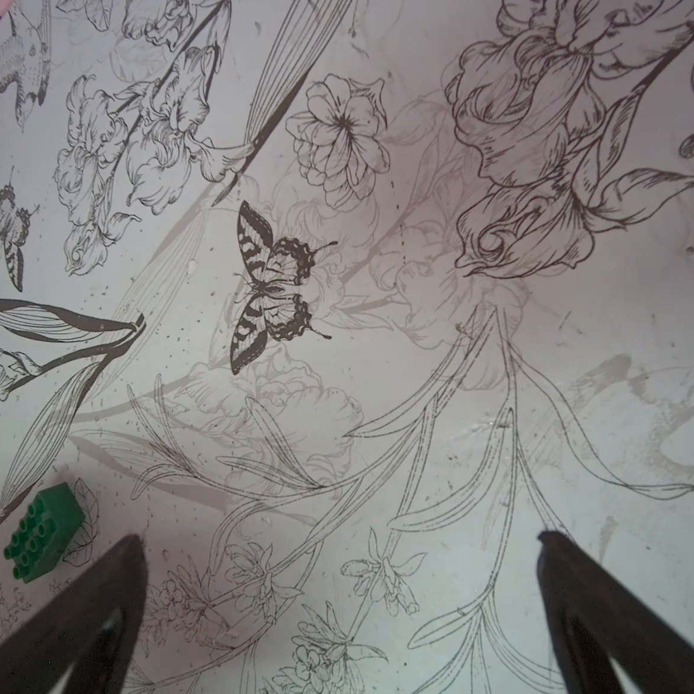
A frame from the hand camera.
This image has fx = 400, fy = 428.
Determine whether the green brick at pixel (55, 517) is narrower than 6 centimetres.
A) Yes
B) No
A)
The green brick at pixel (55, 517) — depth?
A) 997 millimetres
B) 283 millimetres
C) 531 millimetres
B)
